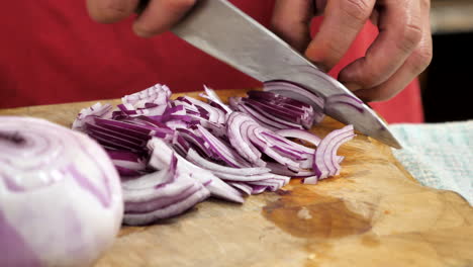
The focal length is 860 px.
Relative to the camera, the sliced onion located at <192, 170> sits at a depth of 19.6 in.
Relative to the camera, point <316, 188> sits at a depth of 20.2 in.
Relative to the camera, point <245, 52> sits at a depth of 22.4 in.
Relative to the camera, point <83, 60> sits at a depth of 27.3 in.
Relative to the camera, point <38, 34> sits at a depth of 26.8 in.
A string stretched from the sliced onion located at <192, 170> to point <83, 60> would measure 9.2 in.
